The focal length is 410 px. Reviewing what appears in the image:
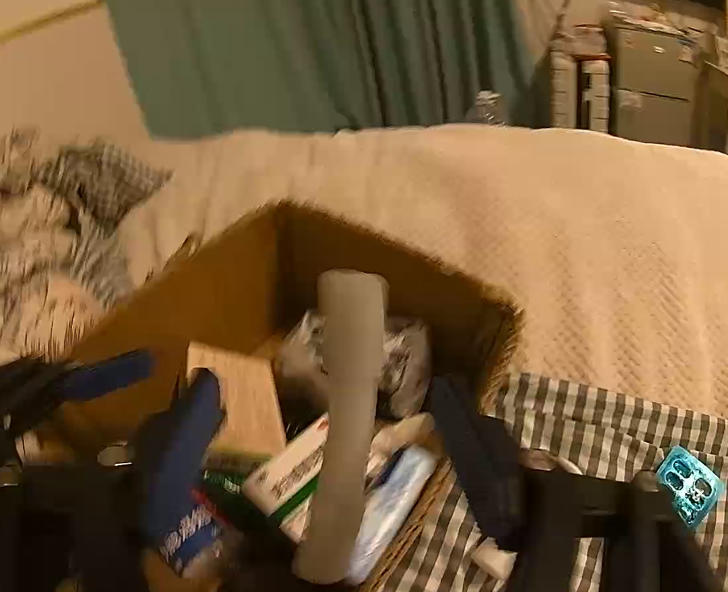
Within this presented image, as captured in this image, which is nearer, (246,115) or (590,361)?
(590,361)

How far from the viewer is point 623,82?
4.435 feet

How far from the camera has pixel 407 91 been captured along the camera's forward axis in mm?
2187

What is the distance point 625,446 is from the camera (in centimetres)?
26.8

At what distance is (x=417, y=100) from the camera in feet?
7.193

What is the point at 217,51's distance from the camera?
1178 millimetres

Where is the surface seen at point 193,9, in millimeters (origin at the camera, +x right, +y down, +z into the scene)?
(-549, -953, 1026)

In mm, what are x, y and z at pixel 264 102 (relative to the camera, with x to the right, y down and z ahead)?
(-389, -776, 1471)

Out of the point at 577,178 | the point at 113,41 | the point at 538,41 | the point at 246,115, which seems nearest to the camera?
the point at 577,178

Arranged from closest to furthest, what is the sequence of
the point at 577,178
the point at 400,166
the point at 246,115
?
1. the point at 577,178
2. the point at 400,166
3. the point at 246,115

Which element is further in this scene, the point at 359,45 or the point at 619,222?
the point at 359,45

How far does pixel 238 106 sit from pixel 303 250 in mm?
1269

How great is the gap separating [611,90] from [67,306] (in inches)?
79.57

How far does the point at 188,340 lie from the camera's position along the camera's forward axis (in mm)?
314

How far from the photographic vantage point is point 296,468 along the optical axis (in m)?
0.221

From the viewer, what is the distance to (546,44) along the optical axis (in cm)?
166.9

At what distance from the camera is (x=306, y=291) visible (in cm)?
37.2

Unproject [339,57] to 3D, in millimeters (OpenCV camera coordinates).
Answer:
(-106, -1271, 1913)

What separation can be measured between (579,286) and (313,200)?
1.191ft

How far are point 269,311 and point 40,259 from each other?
0.327m

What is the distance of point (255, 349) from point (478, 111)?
1.676 meters

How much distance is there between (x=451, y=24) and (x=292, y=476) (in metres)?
2.297

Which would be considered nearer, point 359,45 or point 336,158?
point 336,158
